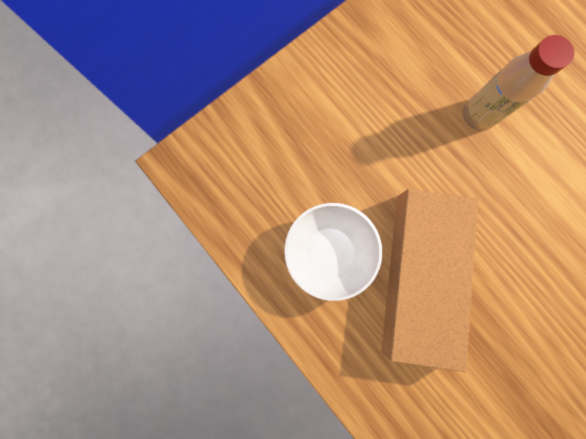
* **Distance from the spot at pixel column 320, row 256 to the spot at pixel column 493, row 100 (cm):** 24 centimeters
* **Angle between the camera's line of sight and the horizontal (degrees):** 82 deg
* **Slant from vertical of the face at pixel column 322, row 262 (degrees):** 90 deg
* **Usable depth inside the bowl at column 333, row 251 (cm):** 3 centimeters
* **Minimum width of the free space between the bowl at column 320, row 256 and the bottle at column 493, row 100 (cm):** 17 centimeters
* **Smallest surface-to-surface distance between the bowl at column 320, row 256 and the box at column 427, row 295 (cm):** 2 centimeters
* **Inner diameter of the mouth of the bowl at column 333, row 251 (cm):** 9 centimeters
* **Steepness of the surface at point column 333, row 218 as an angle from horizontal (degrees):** 46 deg
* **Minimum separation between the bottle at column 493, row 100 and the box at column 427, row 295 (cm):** 9 centimeters
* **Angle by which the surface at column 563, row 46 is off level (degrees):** 0 deg
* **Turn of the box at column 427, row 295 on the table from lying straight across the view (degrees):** 82 deg
